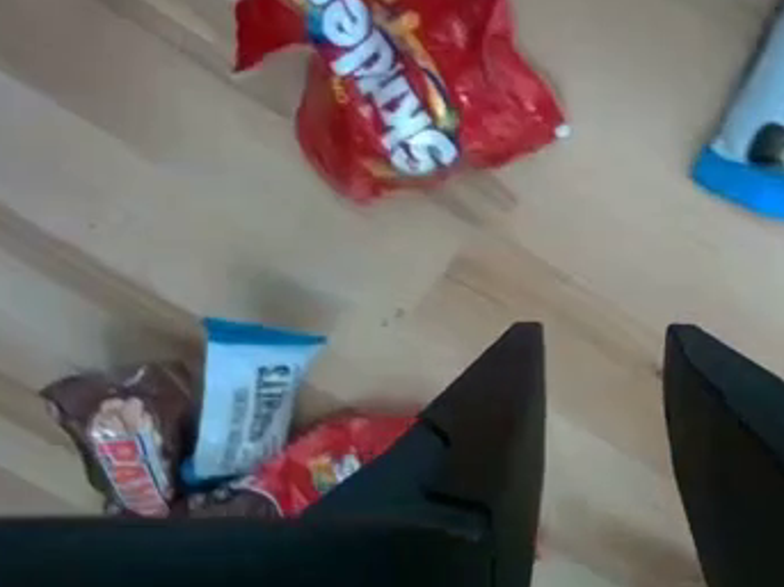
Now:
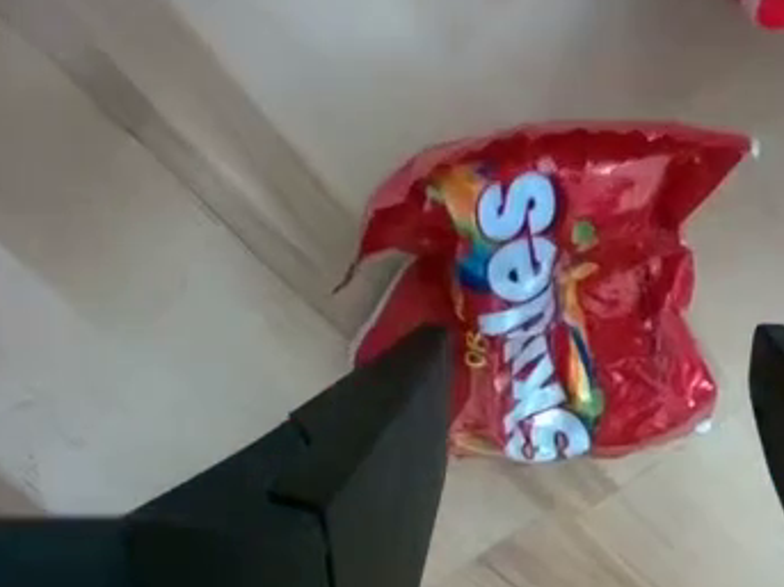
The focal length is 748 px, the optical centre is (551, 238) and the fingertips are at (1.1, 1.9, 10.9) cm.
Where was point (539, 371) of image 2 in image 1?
[407, 104]
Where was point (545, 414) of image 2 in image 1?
[418, 135]
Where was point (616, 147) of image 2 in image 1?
out of view
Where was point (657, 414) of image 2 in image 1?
[507, 123]
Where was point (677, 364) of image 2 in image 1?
[512, 80]
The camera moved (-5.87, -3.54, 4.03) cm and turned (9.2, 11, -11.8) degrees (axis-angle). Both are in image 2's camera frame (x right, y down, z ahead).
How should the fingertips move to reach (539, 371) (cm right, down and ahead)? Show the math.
Same point in image 1: (407, 104)
Lens distortion: small
Corrected for the turn = (407, 104) rotated by (-9.2, -11, 11.8) degrees = (275, 179)
Shift in x = 275 - 539 = -264 px
Pixels from centre = 275 - 551 = -276 px
Depth = (focal length * move right - pixels from centre * move ahead) / shift = (748 * (-5.87) - (-276) * 4.03) / (-264) = (-4390.76 - (-1112.28)) / (-264) = -3278.48 / (-264) = 12.4 cm
Right of the camera = (x - centre x) * depth / focal length = (539 - 551) * 12.4 / 748 = -0.2 cm
Down from the camera = (y - centre y) * depth / focal length = (371 - 238) * 12.4 / 748 = 2.2 cm
From the fingertips = (right, down, depth) - fingertips = (-0.2, 2.2, 12.4) - (1.1, 1.9, 10.9) = (-1.3, 0.3, 1.5) cm
If I closed now, would that point be between the fingertips? maybe
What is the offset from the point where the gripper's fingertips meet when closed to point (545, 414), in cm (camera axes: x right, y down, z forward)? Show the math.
Same point in image 1: (418, 135)
Lens distortion: small
Corrected for the turn = (418, 135) rotated by (-9.2, -11, 11.8) degrees = (279, 212)
Shift in x = 279 - 545 = -266 px
Pixels from centre = 279 - 551 = -272 px
Depth = (focal length * move right - pixels from centre * move ahead) / shift = (748 * (-5.87) - (-272) * 4.03) / (-266) = (-4390.76 - (-1096.16)) / (-266) = -3294.6 / (-266) = 12.4 cm
Right of the camera = (x - centre x) * depth / focal length = (545 - 551) * 12.4 / 748 = -0.1 cm
Down from the camera = (y - centre y) * depth / focal length = (414 - 238) * 12.4 / 748 = 2.9 cm
From the fingertips = (right, down, depth) - fingertips = (-0.1, 2.9, 12.4) - (1.1, 1.9, 10.9) = (-1.2, 1.0, 1.5) cm
If I closed now, would that point be between the fingertips? maybe
